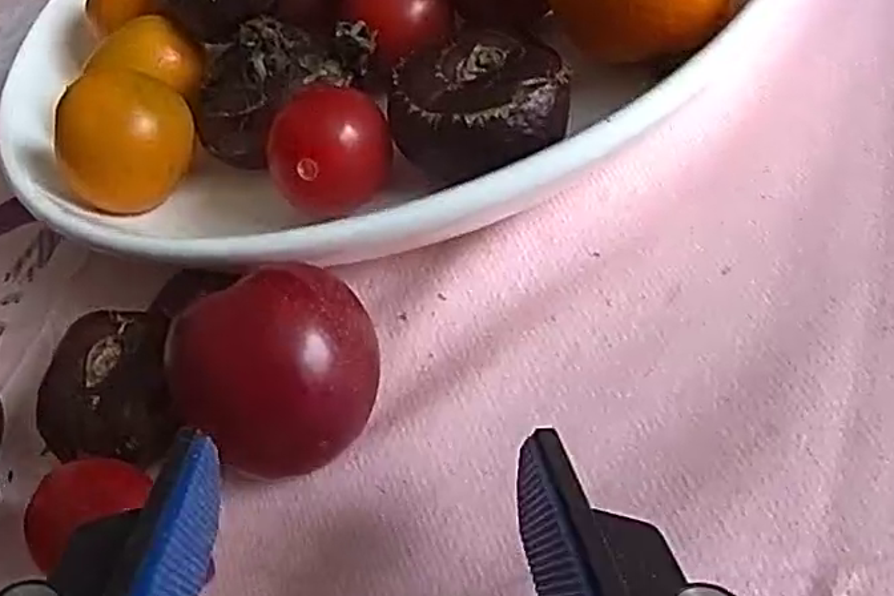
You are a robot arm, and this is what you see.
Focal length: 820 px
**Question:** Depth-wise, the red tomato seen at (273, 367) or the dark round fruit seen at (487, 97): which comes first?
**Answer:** red tomato

